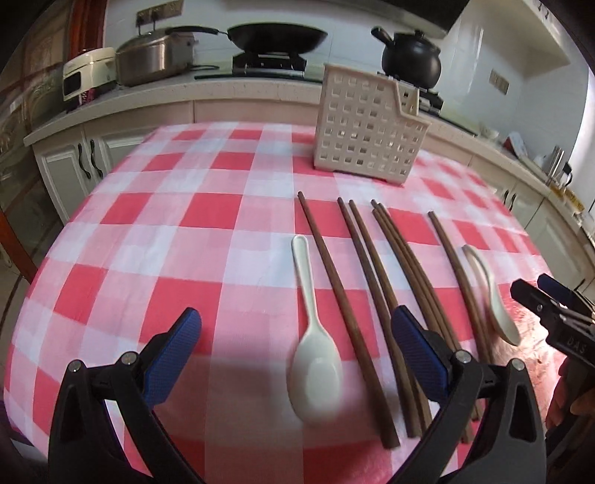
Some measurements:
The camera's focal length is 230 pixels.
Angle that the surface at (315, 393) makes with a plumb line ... 76°
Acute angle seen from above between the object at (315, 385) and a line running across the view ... 90°
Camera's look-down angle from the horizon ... 45°
